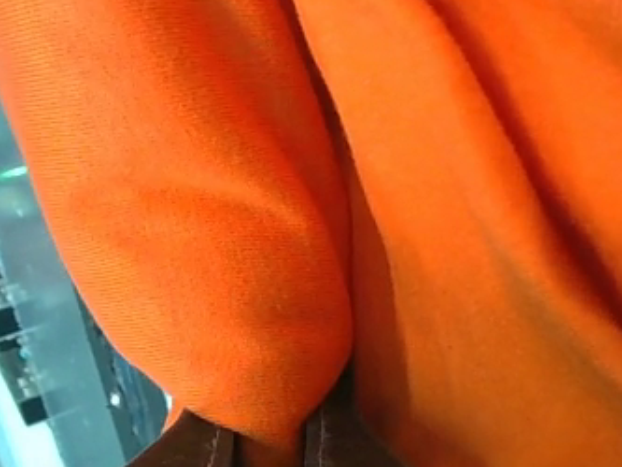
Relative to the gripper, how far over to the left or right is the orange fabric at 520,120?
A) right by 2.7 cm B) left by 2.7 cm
A)
